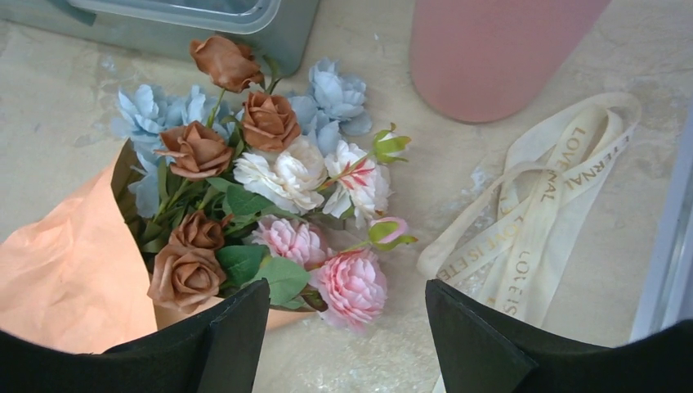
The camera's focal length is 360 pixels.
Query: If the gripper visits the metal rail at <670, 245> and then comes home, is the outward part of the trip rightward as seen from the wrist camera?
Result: Yes.
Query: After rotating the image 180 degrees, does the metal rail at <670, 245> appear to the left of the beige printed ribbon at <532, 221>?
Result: Yes.
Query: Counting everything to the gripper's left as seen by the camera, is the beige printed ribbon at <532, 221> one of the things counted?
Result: No.
